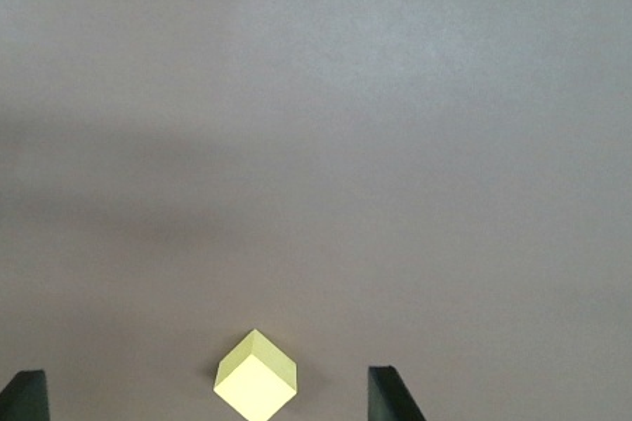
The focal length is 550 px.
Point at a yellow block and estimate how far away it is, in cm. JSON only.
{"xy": [256, 376], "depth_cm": 55.6}
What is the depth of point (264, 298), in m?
0.60
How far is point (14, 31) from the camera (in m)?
0.56
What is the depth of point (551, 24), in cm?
52.8
